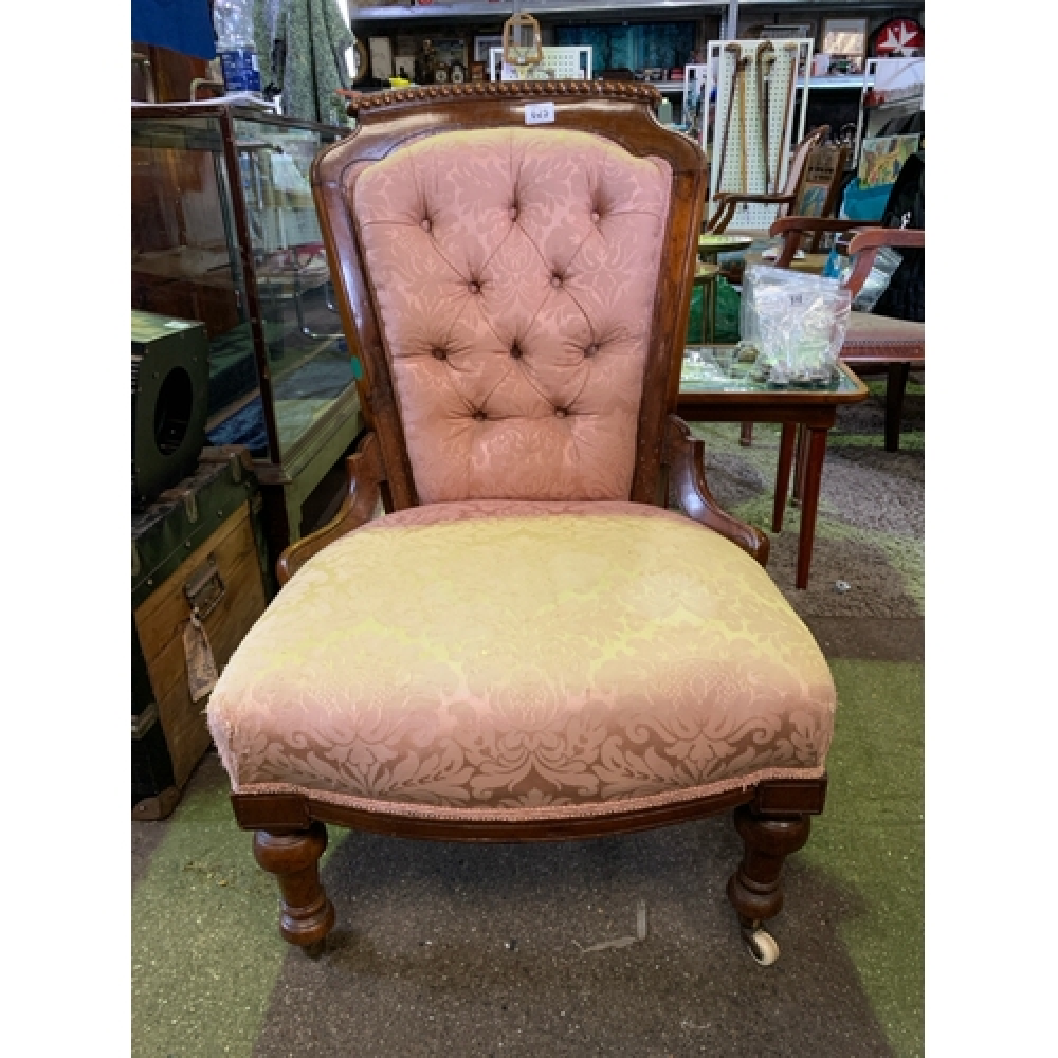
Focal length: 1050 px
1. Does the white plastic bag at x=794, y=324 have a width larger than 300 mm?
no
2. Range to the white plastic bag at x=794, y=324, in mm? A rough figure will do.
about 1524 mm
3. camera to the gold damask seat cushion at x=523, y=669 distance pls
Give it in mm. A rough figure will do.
about 891 mm
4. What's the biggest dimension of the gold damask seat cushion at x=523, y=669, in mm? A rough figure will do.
about 525 mm
